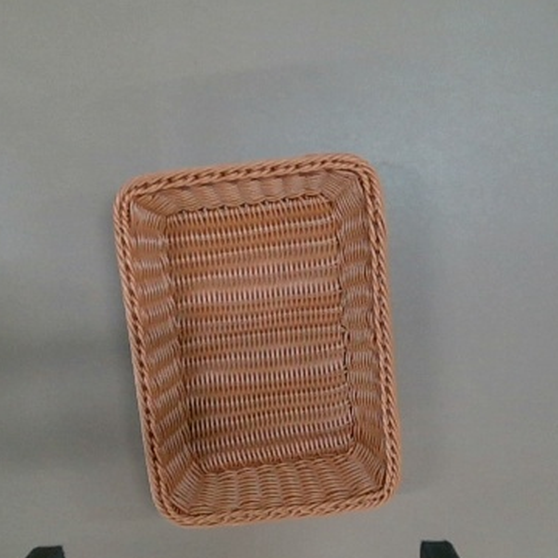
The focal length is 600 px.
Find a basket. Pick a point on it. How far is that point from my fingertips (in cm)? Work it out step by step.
Where the fingertips would meet: at (244, 554), depth ≈ 16.4 cm
Basket: at (254, 262), depth ≈ 60.5 cm
Ahead = object depth - fingertip depth = 60.5 - 16.4 = 44.1 cm
Right of the fingertips ≈ -1.9 cm
Down from the fingertips ≈ -13.3 cm
Total distance = sqrt(ahead^2 + right^2 + down^2) = sqrt(44.1^2 + (-1.9)^2 + (-13.3)^2) = 46.1 cm
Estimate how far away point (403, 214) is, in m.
0.60
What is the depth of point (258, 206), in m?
0.59
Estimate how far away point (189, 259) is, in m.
0.60
